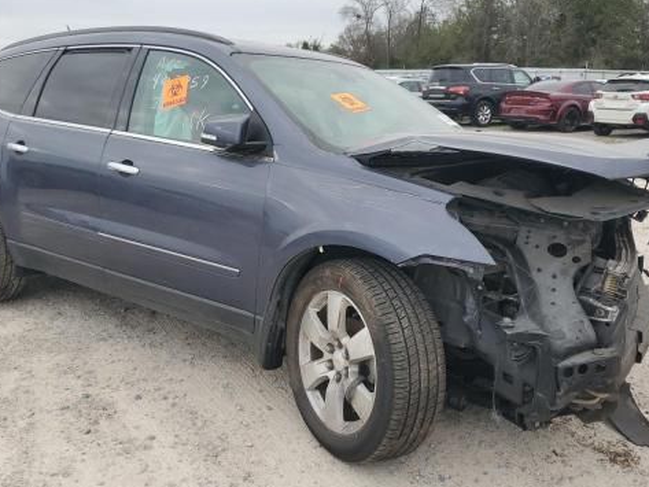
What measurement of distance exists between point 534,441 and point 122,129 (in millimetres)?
2578

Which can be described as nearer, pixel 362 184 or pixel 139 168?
pixel 362 184

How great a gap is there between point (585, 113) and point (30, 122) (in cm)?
1743

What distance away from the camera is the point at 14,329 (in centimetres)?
426

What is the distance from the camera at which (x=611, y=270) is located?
9.58 feet

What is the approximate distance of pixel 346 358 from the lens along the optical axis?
287cm

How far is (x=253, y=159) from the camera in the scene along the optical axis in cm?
319

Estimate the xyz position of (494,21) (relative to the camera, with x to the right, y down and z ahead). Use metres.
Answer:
(15.05, -19.71, 63.74)

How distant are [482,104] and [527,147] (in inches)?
713

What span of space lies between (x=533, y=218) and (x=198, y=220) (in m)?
1.50

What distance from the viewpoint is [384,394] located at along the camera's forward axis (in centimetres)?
268

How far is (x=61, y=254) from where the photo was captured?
4.06 meters

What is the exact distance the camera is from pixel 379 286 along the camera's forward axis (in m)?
2.76

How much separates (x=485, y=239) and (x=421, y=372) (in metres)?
0.59

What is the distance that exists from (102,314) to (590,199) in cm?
309

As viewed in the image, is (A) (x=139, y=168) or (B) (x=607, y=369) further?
(A) (x=139, y=168)

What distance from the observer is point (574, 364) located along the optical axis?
2604 mm

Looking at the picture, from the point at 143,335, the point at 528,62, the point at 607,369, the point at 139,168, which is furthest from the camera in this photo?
the point at 528,62

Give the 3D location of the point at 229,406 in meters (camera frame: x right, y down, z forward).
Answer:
(-0.46, 0.80, 3.40)

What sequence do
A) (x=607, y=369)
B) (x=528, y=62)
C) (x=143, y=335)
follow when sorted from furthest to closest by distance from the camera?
(x=528, y=62)
(x=143, y=335)
(x=607, y=369)

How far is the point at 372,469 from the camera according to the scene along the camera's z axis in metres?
2.93

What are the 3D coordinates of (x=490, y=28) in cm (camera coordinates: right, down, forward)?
(1474, -1918, 6396)

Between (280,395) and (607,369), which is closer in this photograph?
(607,369)
